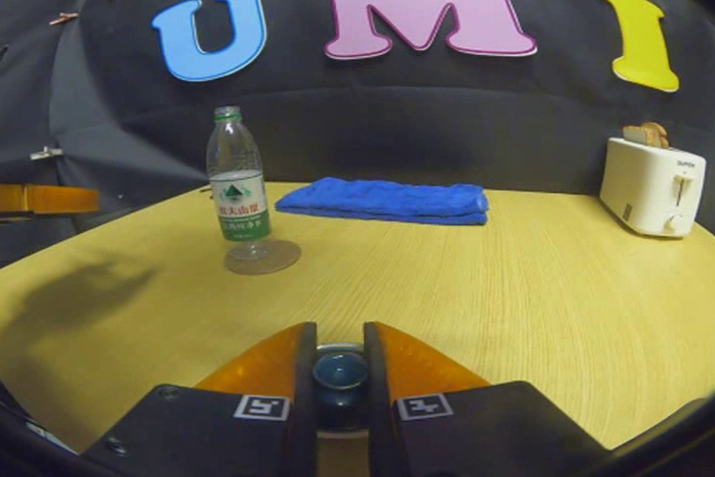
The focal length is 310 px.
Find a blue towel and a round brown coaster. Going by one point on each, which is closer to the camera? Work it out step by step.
Blue towel: at (338, 199), depth ≈ 59.0 cm
Round brown coaster: at (281, 251), depth ≈ 43.3 cm
Comparison: 43.3 < 59.0
Closer to the camera: round brown coaster
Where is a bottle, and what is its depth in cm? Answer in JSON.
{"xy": [233, 159], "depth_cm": 34.7}
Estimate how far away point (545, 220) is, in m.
0.450
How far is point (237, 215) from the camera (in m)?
0.367
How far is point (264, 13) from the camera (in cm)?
54.2
